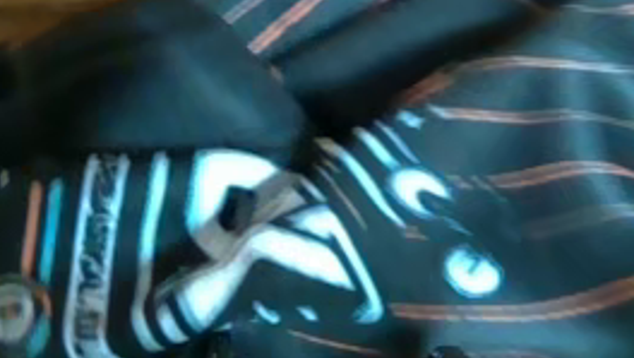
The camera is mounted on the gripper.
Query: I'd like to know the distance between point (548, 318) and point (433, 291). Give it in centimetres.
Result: Straight line: 2.8 cm.
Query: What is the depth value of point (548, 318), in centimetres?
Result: Estimated at 15.8 cm.
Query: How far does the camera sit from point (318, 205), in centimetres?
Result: 13.0 cm or so.
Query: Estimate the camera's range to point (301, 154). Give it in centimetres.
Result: Looks like 12.8 cm.
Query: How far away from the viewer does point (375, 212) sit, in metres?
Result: I'd say 0.136 m.
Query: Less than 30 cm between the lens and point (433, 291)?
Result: yep
